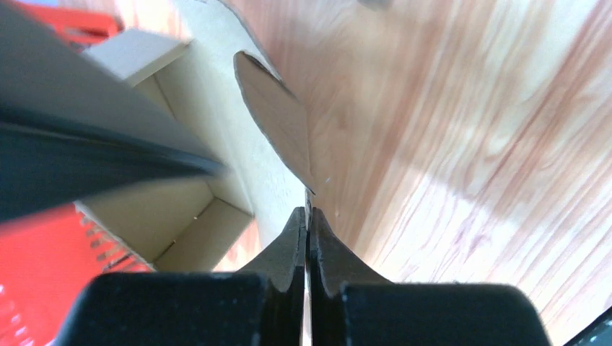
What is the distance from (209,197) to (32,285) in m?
0.20

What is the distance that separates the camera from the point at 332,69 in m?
0.19

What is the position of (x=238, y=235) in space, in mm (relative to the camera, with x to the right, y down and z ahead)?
(-70, 57, 298)

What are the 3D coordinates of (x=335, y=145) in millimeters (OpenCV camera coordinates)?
(16, -20, 212)

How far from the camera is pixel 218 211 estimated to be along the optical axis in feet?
1.03

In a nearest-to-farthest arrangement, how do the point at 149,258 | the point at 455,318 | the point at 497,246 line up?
1. the point at 455,318
2. the point at 497,246
3. the point at 149,258

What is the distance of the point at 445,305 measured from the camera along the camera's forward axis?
0.103 ft

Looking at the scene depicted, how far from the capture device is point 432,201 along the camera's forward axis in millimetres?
179

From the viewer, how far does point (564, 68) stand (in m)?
0.12

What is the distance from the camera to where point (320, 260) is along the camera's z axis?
8.4cm

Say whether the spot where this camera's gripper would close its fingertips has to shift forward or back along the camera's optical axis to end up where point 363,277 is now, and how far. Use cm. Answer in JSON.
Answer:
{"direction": "back", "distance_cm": 7.5}

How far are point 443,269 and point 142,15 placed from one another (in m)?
0.36

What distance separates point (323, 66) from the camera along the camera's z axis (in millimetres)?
196

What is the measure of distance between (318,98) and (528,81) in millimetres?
116

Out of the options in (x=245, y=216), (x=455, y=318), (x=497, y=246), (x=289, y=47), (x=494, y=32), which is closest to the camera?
(x=455, y=318)

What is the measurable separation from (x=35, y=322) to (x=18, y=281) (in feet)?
0.16

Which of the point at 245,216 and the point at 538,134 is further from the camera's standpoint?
the point at 245,216

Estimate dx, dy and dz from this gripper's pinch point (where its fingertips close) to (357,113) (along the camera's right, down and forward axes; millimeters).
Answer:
(30, -56, 42)

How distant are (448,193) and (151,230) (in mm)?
236

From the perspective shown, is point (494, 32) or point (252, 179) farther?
point (252, 179)

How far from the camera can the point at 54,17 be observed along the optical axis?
304mm

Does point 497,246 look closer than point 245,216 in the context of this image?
Yes

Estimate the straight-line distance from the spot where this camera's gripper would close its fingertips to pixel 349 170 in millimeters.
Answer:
71

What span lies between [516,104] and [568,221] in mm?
58

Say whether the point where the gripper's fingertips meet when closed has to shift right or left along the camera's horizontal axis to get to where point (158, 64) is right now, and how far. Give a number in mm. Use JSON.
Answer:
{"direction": "left", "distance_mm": 91}

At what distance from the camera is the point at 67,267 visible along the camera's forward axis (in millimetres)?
330

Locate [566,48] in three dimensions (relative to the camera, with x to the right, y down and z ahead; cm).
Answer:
(9.9, -4.9, 11.9)
